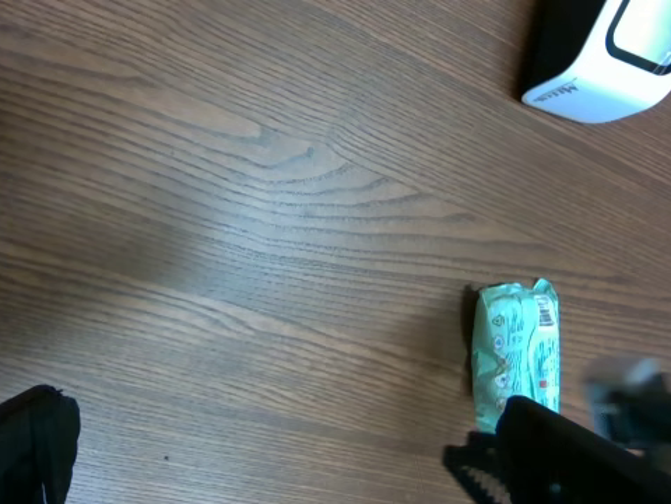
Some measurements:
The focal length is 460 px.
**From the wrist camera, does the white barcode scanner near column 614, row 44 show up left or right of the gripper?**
right

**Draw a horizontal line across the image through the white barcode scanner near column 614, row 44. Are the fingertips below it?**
yep

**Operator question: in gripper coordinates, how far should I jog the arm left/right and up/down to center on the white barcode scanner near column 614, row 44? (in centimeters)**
right: 22.1 centimeters, up: 6.6 centimeters

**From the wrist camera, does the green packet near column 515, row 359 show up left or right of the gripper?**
right

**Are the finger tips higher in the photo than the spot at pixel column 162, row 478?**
yep

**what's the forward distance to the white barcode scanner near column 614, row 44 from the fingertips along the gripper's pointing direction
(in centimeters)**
25.9 centimeters

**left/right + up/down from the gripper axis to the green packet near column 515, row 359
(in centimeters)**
right: 18.0 centimeters, down: 15.5 centimeters

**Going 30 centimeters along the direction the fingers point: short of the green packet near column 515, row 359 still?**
nope

